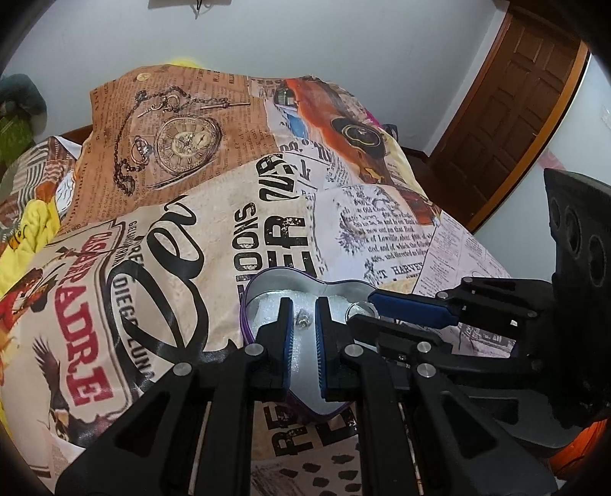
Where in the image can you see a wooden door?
[516, 114]

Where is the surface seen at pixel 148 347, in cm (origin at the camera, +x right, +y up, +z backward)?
(-11.4, -7.4, -13.1)

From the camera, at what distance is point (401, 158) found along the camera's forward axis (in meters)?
0.59

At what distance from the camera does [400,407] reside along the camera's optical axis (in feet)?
0.17

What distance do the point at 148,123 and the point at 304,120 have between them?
34.3 cm

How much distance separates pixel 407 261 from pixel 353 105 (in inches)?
21.79

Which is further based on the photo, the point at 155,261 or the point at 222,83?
the point at 222,83

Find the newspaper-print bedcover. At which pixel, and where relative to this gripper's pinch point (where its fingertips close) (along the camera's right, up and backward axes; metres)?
(267,190), offset (-0.038, 0.090, -0.099)

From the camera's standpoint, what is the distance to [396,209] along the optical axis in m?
0.28

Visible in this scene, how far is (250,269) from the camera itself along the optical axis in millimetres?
177

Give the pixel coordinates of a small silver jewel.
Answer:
(303, 320)

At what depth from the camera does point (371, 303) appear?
0.478 ft

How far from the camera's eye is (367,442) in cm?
4.2

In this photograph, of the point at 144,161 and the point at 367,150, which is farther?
the point at 367,150

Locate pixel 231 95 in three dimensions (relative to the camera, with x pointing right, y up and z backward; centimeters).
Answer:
(-16.0, 32.8, -41.8)

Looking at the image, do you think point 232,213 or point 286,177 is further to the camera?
point 286,177

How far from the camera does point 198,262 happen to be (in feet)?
0.62

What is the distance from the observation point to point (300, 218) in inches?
8.63

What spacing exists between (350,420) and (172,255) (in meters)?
0.19

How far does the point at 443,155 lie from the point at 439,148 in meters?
0.09

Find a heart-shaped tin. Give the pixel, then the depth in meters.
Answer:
(269, 280), 0.151 meters
